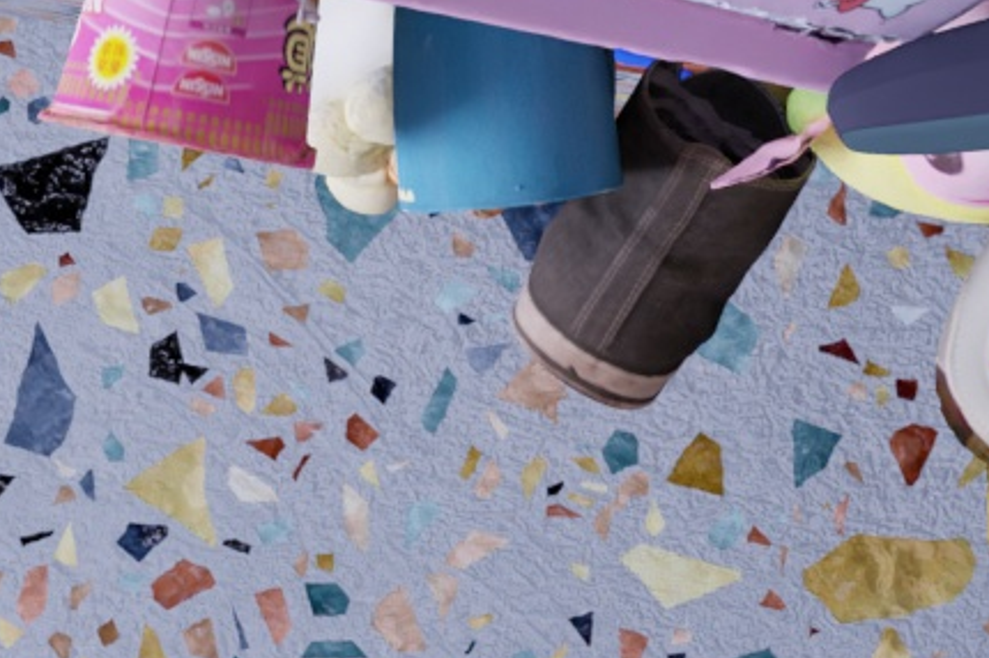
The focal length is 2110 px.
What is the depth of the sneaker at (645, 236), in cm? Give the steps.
Edges: (762, 85), (572, 389)
Actual size parallel to the image plane ~ 15.5 cm
Size in pixels = sqrt((762 - 572)**2 + (389 - 85)**2) = 358 px
Depth = focal length * actual size / size in pixels = 2110 * 15.5 / 358 = 91.4 cm
